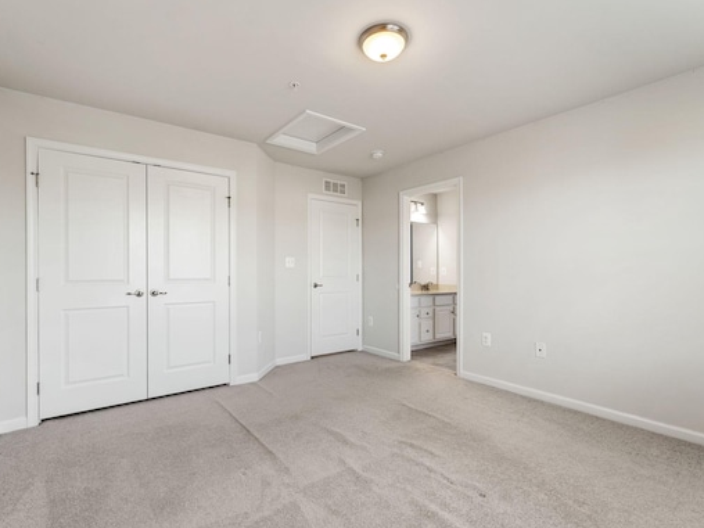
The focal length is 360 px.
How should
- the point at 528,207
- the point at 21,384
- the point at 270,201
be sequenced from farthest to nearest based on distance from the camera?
1. the point at 270,201
2. the point at 528,207
3. the point at 21,384

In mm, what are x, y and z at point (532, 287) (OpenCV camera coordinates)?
(1621, 216, 3243)

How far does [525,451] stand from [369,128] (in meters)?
2.83

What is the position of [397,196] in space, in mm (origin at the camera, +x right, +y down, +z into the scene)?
(565, -856, 4574)

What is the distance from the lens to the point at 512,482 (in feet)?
6.24

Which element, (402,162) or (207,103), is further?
(402,162)

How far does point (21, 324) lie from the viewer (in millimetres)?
2563

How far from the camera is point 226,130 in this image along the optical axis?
3.38 m

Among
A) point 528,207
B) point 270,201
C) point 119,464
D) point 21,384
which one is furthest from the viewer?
point 270,201

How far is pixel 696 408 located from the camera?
238 cm

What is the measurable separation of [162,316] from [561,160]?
3717mm

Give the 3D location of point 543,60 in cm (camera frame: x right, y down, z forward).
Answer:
(121, -129, 233)

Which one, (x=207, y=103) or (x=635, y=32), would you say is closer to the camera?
(x=635, y=32)

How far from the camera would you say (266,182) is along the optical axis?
4020mm

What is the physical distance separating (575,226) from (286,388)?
115 inches

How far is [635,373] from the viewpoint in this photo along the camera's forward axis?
264cm

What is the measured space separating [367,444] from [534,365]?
1.79 metres

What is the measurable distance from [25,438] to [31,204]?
5.44 ft

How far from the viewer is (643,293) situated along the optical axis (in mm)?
2614

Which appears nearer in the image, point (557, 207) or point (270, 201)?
point (557, 207)

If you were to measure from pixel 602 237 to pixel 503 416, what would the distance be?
159 cm

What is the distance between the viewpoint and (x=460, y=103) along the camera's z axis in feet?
9.46

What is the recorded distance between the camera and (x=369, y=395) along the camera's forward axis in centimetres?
323
